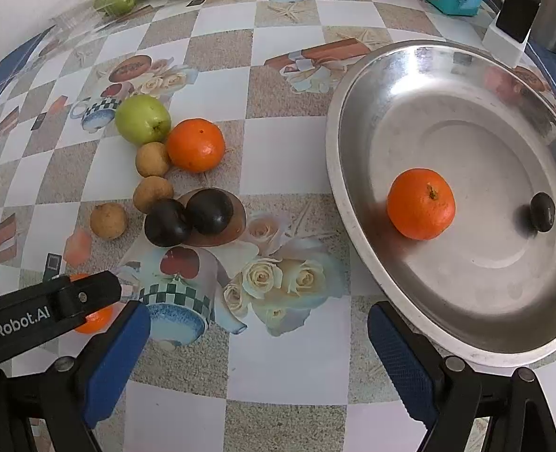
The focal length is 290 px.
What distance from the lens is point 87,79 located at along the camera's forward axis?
24.6 centimetres

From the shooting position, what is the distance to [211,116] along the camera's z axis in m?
0.203

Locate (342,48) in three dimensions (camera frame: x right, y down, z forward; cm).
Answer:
(6.0, -15.6, 21.7)

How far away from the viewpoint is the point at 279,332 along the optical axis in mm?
149

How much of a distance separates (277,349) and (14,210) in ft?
0.916

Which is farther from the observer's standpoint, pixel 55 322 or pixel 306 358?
pixel 306 358

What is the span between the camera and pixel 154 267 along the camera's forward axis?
167 millimetres

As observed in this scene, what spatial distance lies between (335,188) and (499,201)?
0.430 ft

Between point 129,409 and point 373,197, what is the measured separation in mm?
201

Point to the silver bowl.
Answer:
(494,339)

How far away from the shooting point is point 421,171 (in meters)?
0.141

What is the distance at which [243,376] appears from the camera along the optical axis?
14.2 cm

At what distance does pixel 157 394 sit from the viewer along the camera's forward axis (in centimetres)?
14.0

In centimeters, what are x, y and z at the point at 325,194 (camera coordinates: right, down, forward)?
(2.9, -1.9, 17.3)

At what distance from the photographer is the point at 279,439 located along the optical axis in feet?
0.415

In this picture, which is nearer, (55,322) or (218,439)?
(55,322)

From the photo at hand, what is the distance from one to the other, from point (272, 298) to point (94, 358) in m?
0.102

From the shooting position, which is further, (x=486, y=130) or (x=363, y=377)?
(x=486, y=130)
